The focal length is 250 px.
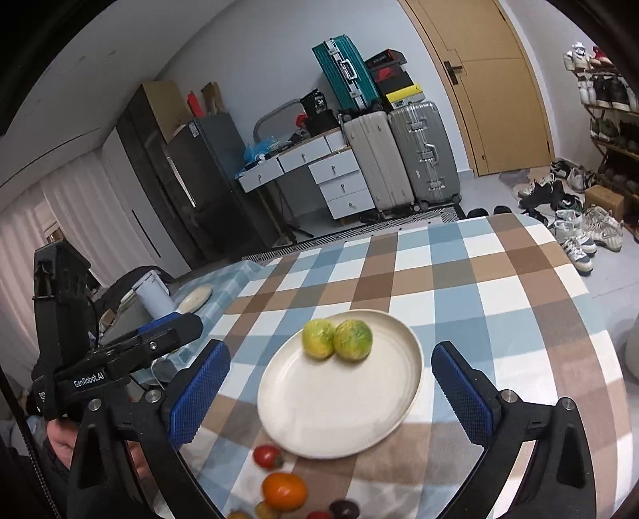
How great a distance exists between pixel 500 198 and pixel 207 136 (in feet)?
10.278

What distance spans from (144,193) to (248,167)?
216.7cm

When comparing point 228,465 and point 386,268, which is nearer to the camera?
point 228,465

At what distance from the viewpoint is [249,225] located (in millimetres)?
2735

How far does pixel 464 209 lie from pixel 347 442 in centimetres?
214.7

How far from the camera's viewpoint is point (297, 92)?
2.282 metres

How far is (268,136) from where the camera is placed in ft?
8.683

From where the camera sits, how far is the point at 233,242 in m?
2.978

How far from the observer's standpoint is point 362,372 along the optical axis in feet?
1.027

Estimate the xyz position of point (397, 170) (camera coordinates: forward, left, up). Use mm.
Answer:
(1880, -555, 885)

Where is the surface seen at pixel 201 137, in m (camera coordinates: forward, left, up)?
(2.172, 1.472, 1.559)

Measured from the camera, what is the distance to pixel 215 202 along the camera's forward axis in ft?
8.791

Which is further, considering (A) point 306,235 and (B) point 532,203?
(A) point 306,235

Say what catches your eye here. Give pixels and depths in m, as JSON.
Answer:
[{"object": "plate", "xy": [340, 419], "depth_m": 0.265}]

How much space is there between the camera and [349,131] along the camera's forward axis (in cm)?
178.7

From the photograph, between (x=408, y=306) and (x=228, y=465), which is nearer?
(x=228, y=465)

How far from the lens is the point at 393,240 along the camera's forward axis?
590mm

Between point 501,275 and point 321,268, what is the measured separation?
0.420 meters
